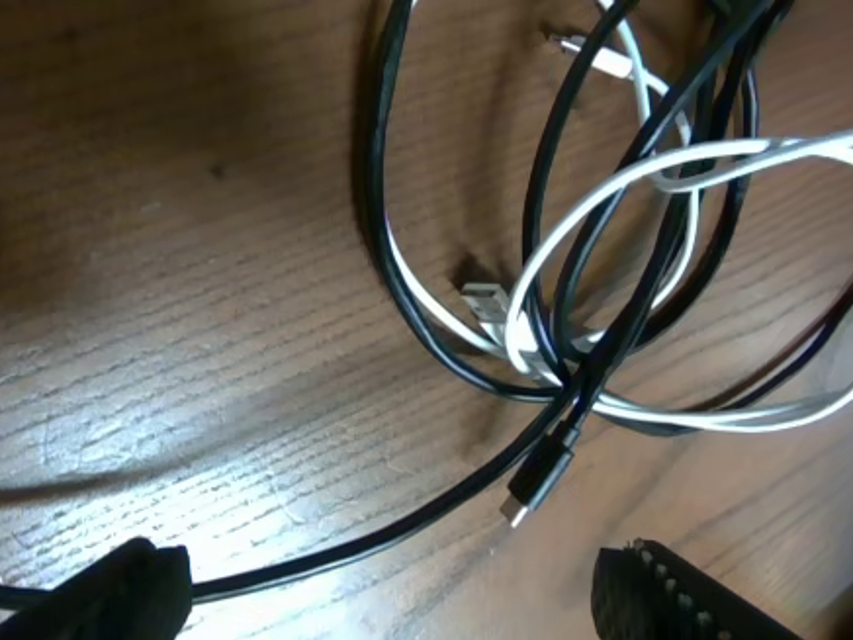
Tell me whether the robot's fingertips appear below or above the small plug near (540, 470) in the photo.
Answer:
Below
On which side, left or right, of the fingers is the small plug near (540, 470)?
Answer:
Right
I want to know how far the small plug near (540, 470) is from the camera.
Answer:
17.4 centimetres
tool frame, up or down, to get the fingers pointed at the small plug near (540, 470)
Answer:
Down
